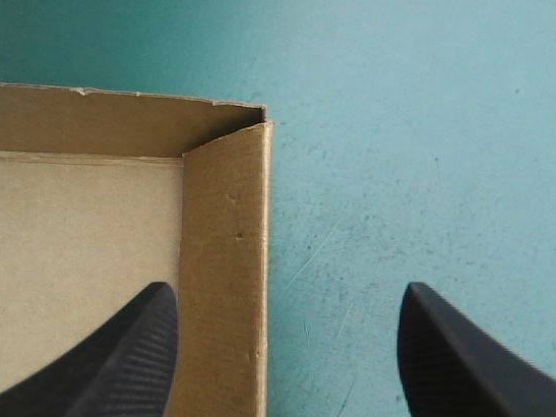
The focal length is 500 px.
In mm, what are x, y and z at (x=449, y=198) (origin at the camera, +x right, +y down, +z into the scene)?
(125, -7, 367)

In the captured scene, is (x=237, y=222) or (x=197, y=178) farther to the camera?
(x=197, y=178)

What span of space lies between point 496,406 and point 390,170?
305mm

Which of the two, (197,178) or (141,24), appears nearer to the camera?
(197,178)

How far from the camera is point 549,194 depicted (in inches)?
14.59

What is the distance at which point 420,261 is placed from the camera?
35.9 centimetres

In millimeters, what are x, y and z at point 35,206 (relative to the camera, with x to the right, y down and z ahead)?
(-163, -1, 341)

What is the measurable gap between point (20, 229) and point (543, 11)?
420 millimetres

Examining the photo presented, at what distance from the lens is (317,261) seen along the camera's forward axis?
0.36 metres

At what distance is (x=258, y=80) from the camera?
0.38 metres

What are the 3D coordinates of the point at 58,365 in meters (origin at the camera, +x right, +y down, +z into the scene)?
(-0.035, 0.025, 0.082)

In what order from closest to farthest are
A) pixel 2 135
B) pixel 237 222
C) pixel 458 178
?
1. pixel 237 222
2. pixel 2 135
3. pixel 458 178

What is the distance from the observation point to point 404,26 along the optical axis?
38.8 cm

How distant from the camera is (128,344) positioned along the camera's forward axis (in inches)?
3.57

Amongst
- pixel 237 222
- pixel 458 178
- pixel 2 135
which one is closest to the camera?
pixel 237 222

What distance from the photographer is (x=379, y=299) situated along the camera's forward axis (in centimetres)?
35.4

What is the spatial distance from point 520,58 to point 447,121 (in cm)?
8.0

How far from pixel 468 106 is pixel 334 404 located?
236mm

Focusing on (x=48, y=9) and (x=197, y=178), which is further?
(x=48, y=9)

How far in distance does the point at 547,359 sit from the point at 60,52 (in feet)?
1.35

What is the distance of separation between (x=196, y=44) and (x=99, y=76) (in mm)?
76

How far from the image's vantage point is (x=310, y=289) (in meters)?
0.35

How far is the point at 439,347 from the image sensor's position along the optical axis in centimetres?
9.6
